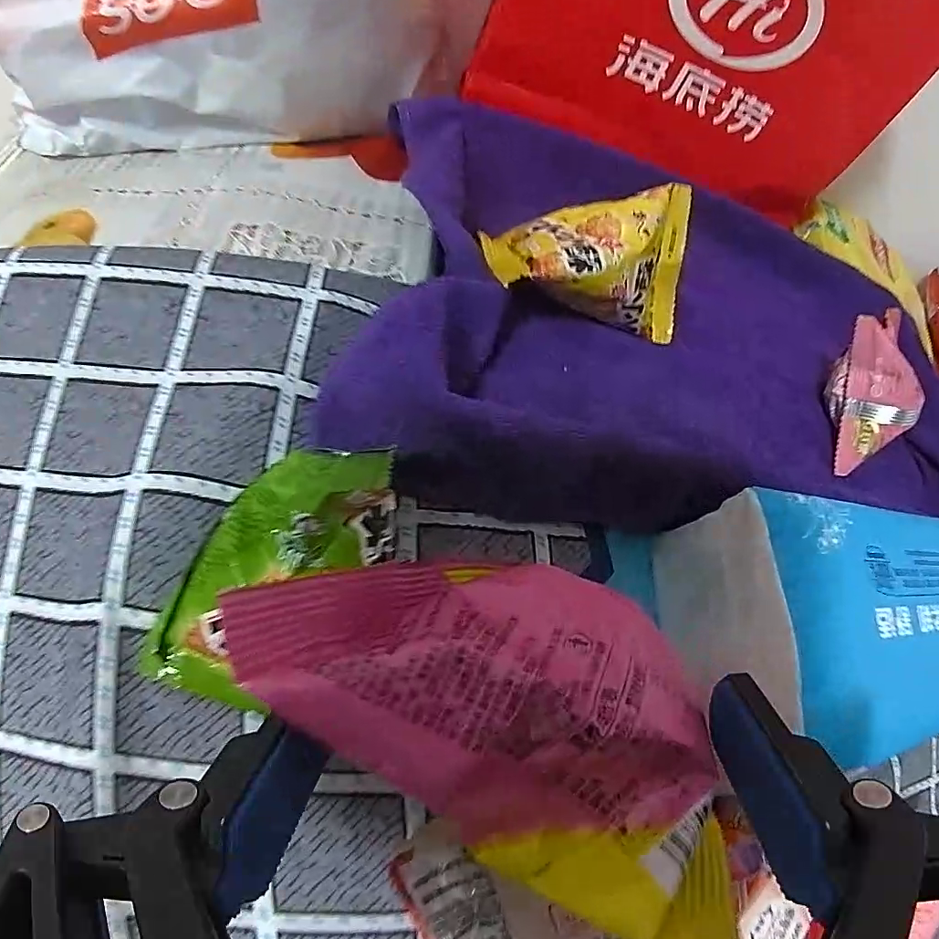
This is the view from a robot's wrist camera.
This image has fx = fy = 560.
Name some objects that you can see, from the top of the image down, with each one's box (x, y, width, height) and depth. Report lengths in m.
- yellow snack bag: [479, 183, 212, 161]; 0.186 m
- yellow snack bag: [794, 198, 139, 161]; 0.325 m
- small pink snack packet: [825, 308, 99, 168]; 0.235 m
- green snack bag: [140, 450, 256, 263]; 0.112 m

